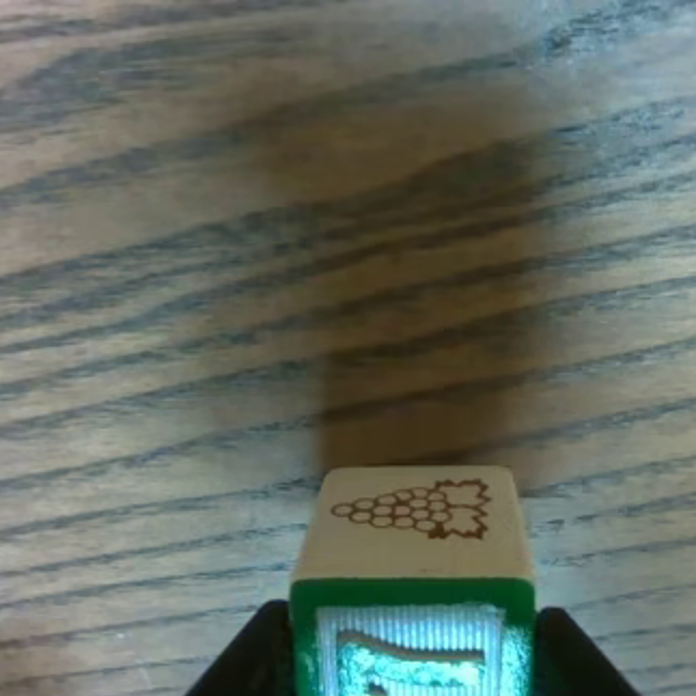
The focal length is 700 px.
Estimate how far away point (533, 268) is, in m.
0.101
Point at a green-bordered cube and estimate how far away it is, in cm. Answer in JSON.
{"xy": [412, 589], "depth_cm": 8.1}
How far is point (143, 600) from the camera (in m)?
0.120
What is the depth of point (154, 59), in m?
0.092
